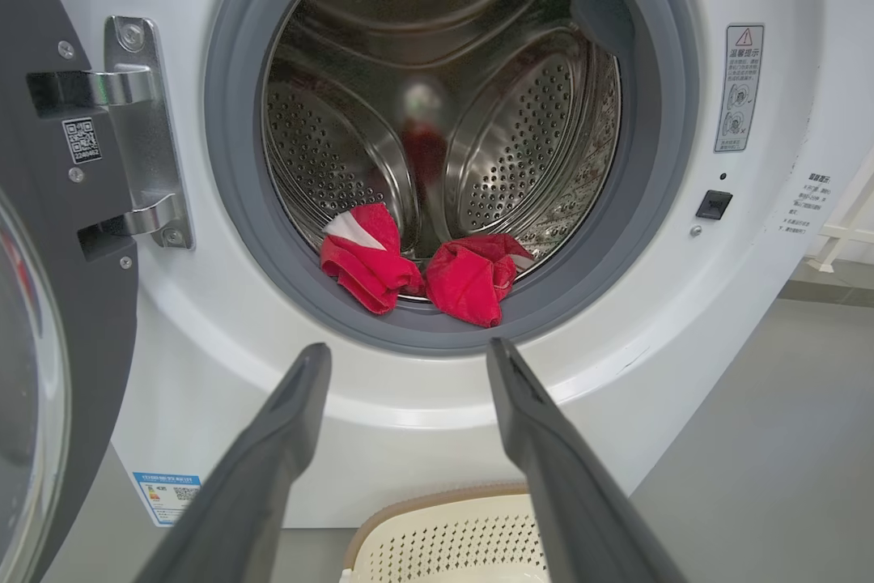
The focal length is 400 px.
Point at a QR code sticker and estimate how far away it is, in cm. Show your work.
Pixel: (81, 140)
Opposite edges: (76, 119), (87, 161)
Size in the image = sqrt((87 - 76)^2 + (161 - 119)^2) = 43 px
Physical size: about 1.9 cm
Depth = focal length * physical size / size in the image = 400 * 1.9 / 43 = 17.7 cm
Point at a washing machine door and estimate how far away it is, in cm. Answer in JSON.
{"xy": [92, 324], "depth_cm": 20.0}
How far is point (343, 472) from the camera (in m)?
0.39
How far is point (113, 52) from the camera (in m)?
0.19
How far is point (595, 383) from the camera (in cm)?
35.5
